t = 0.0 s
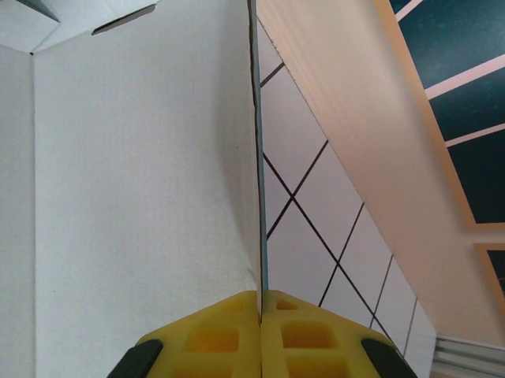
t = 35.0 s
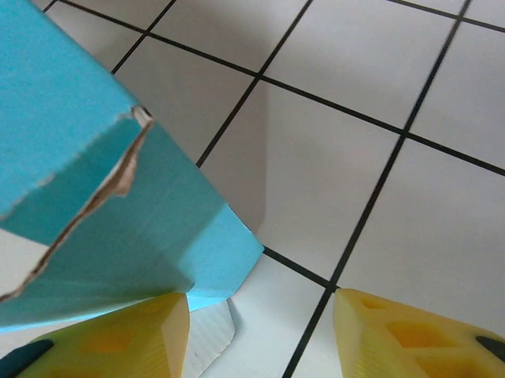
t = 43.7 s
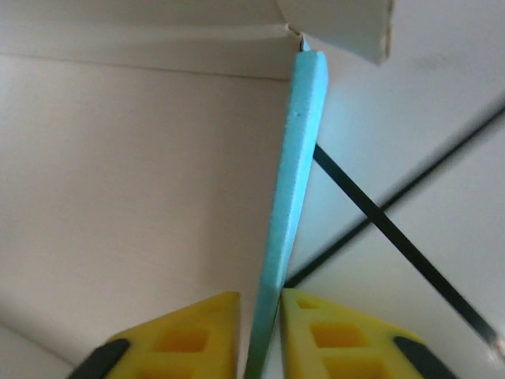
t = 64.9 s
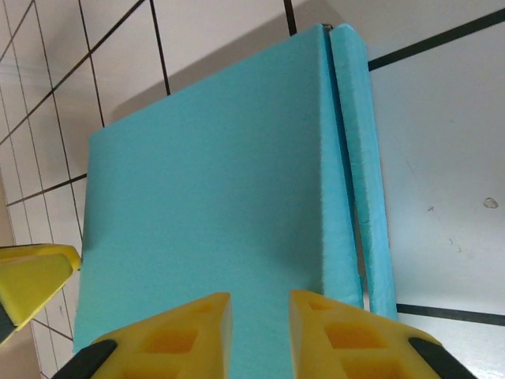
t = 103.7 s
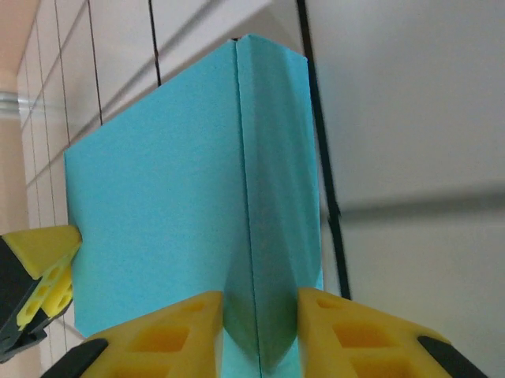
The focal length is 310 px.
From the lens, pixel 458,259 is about 7.5 centimeters away.
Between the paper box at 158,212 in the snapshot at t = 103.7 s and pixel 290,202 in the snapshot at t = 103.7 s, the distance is 5.9 centimeters.
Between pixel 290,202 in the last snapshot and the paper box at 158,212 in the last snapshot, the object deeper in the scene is the paper box at 158,212 in the last snapshot.
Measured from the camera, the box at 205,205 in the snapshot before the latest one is 13.0 centimeters away.
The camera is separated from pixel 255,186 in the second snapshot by 18.2 centimeters.
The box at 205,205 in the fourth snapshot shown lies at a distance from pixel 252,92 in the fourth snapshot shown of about 4.9 centimeters.
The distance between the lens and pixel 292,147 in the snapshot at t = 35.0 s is 18.8 centimeters.
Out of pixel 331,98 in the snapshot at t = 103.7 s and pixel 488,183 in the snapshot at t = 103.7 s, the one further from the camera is pixel 331,98 in the snapshot at t = 103.7 s.
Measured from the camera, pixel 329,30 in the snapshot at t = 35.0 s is 21.7 centimeters away.
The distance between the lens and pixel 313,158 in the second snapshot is 18.4 centimeters.
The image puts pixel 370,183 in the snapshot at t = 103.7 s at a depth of 9.0 centimeters.
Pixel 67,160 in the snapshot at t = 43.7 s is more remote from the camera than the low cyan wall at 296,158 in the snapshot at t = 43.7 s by 6.4 centimeters.
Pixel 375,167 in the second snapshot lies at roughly 17.8 centimeters from the camera.
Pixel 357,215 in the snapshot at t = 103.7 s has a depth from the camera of 9.3 centimeters.
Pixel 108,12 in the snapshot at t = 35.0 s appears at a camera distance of 25.0 centimeters.
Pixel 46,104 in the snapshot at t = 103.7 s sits 39.2 centimeters from the camera.
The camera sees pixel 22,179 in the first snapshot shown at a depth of 12.3 centimeters.
